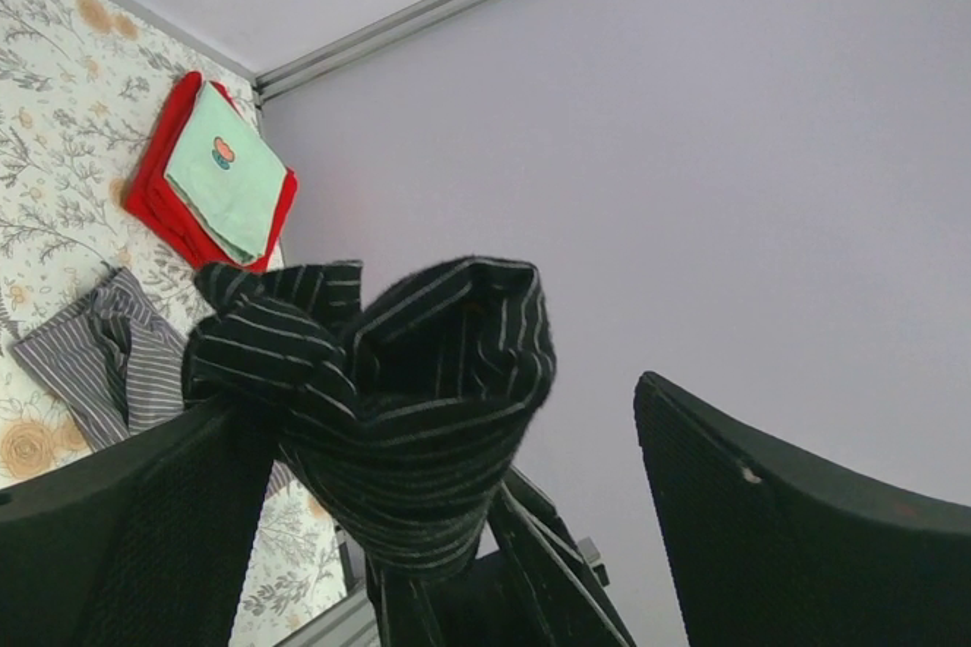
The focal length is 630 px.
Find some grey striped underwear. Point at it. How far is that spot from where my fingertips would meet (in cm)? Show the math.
Where the fingertips would meet: at (460, 382), depth ≈ 14.9 cm
Grey striped underwear: at (103, 354), depth ≈ 54.4 cm
Forward = object depth − fingertip depth = 54.4 − 14.9 = 39.5 cm
Right of the fingertips ≈ -31.7 cm
Down from the fingertips ≈ 2.7 cm
Straight-line distance = √(forward² + right² + down²) = √(39.5² + (-31.7)² + 2.7²) = 50.7 cm
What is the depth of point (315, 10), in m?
0.826
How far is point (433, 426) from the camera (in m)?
0.118
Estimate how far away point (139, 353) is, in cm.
54.1
